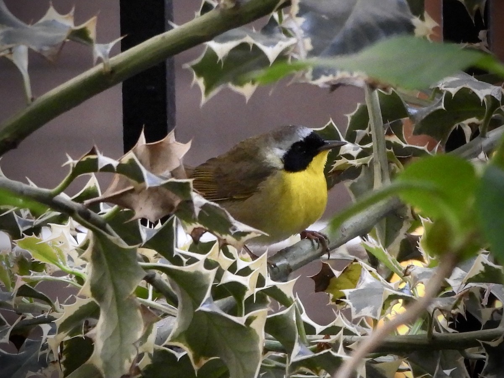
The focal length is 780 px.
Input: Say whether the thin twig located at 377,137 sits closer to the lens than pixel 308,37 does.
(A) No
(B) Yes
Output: (A) No
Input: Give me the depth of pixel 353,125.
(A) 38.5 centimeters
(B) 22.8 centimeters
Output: (A) 38.5 centimeters
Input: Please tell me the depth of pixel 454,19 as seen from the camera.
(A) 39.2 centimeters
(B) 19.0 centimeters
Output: (A) 39.2 centimeters
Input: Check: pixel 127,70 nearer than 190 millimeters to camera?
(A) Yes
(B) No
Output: (B) No
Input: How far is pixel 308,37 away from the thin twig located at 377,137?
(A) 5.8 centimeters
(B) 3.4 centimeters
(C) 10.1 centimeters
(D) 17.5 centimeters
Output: (C) 10.1 centimeters
